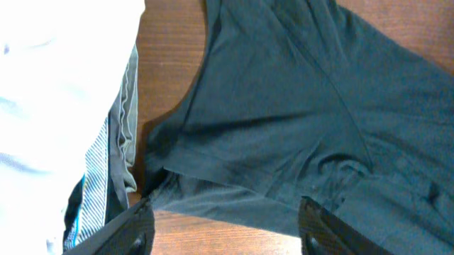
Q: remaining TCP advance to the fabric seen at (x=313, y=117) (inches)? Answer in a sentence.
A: Moving straight along its axis, the tool tip reaches the level of the fabric seen at (x=313, y=117) after 6.6 inches.
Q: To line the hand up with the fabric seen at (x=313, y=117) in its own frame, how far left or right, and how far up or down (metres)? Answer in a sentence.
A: To center the fabric seen at (x=313, y=117) on the tool axis, the gripper moves 0.095 metres right and 0.031 metres down.
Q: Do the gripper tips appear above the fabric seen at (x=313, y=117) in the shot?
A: No.
